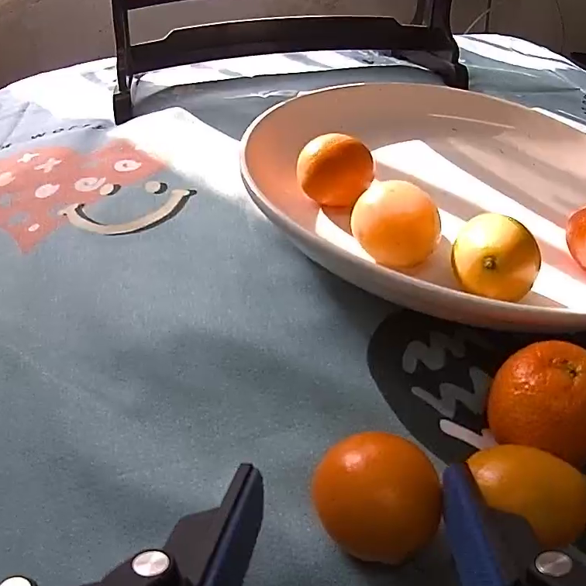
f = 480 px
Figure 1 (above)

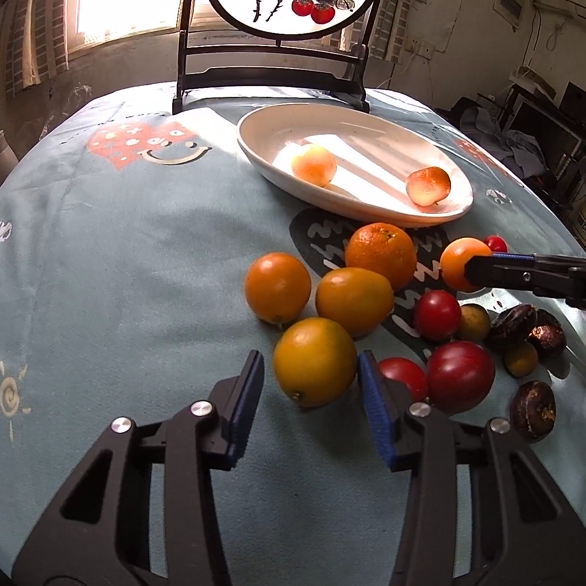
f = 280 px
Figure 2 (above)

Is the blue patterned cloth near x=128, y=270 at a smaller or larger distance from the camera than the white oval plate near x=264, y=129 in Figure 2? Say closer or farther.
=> Closer.
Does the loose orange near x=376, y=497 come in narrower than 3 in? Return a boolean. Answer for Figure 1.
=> True
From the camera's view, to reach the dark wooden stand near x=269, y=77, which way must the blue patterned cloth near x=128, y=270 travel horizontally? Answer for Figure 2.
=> Right.
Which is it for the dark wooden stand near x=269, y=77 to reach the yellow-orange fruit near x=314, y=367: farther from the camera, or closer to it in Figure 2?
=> Closer.
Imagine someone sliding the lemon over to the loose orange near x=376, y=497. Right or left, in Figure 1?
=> Left.
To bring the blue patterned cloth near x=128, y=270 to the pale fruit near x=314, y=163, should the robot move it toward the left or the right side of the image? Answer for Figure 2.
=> Right.
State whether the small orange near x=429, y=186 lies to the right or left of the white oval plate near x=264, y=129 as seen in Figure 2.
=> Right.
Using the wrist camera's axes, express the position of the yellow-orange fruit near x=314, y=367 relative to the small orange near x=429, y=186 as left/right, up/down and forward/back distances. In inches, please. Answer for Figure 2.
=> Left: 4.1 in, down: 4.8 in and back: 4.4 in.
